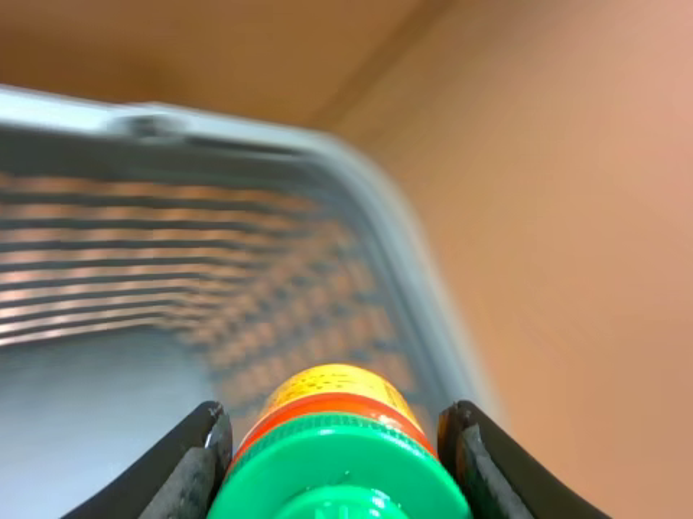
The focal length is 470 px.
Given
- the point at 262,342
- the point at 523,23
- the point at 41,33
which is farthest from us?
the point at 523,23

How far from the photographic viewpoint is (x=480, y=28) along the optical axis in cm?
61.5

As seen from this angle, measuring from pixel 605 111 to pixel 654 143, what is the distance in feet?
0.209

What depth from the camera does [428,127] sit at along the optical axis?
2.289 feet

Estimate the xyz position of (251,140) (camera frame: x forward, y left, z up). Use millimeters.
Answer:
(279, 57, 71)

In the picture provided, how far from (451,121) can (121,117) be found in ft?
1.725

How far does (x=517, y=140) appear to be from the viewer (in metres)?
0.611

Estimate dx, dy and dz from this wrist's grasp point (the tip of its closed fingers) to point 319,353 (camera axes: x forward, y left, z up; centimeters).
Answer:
(27.5, 1.9, -4.1)

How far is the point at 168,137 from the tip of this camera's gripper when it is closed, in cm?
20.3

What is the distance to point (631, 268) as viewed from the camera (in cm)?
54.1

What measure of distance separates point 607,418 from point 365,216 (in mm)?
463

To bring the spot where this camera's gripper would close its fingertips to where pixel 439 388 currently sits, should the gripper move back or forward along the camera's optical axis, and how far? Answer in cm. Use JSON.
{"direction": "forward", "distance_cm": 20.0}

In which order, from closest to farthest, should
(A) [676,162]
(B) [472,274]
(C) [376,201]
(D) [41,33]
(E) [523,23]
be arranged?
(C) [376,201] < (D) [41,33] < (A) [676,162] < (E) [523,23] < (B) [472,274]

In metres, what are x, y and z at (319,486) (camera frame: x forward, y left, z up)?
(0.069, 0.004, -0.034)

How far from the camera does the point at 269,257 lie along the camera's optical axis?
378mm

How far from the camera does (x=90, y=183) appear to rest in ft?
0.818

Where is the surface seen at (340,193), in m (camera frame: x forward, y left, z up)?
(0.324, 0.005, 0.045)

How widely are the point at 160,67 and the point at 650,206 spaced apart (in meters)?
0.569

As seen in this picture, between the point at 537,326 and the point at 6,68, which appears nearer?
the point at 6,68

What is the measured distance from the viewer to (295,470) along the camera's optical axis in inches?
2.71

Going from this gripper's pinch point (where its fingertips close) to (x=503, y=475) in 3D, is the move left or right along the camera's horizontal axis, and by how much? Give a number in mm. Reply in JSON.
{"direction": "right", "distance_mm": 24}

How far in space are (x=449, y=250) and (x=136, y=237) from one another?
0.490m

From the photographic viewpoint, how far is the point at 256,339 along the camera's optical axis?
0.411 m

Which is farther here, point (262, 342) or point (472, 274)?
point (472, 274)

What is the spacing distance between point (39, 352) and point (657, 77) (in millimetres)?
651

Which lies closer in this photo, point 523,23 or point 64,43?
point 64,43

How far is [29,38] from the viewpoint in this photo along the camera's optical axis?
17.34 inches
